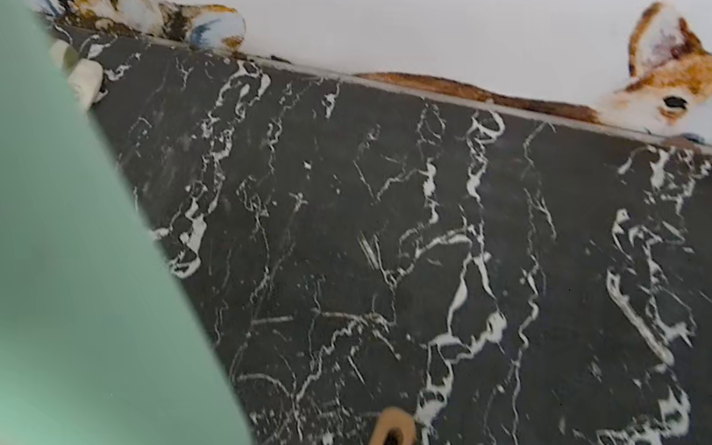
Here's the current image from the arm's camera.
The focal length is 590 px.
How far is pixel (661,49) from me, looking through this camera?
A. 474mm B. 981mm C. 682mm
A

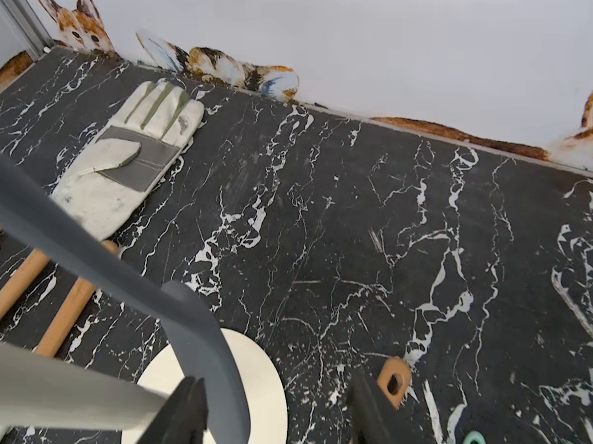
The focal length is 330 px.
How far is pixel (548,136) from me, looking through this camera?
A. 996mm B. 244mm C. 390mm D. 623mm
C

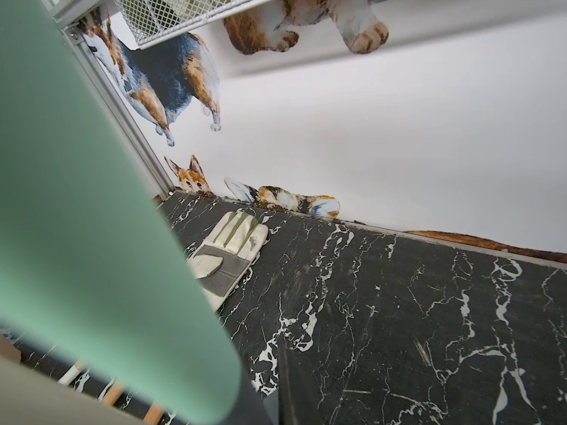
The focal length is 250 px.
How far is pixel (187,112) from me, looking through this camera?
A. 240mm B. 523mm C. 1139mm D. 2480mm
B

